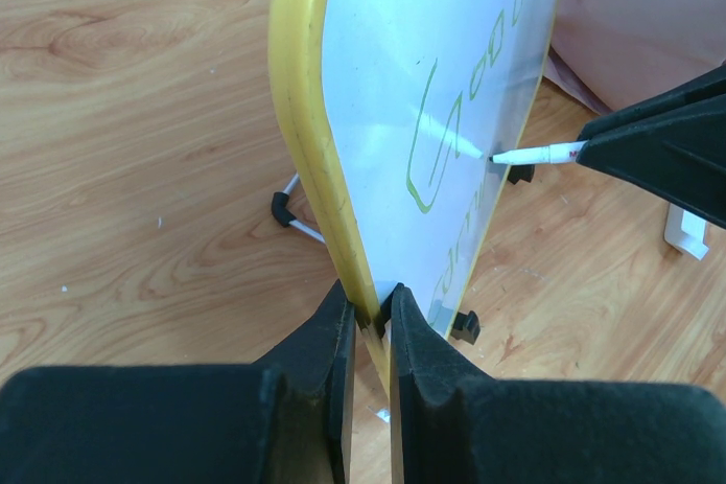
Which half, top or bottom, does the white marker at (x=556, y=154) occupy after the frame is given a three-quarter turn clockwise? top
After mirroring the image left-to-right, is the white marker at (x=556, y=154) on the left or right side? left
